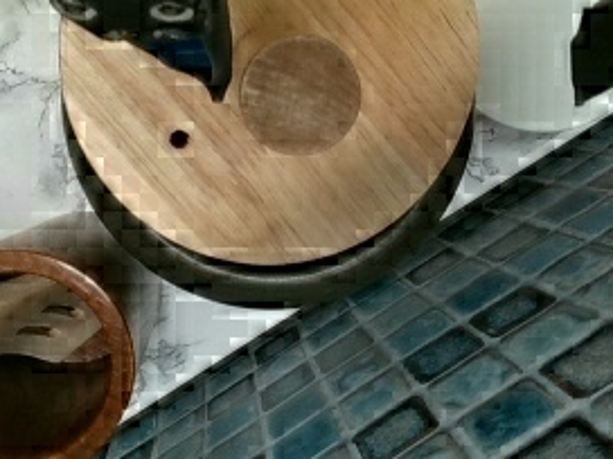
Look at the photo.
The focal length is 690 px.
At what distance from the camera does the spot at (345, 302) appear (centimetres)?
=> 41.1
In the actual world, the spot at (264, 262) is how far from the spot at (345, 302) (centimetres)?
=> 17.1
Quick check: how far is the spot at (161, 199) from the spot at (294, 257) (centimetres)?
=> 5.1
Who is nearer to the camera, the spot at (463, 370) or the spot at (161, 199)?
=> spot at (161, 199)
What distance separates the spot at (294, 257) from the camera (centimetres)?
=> 24.7
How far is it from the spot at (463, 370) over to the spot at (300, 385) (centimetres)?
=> 9.4
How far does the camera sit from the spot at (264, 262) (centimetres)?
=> 24.6
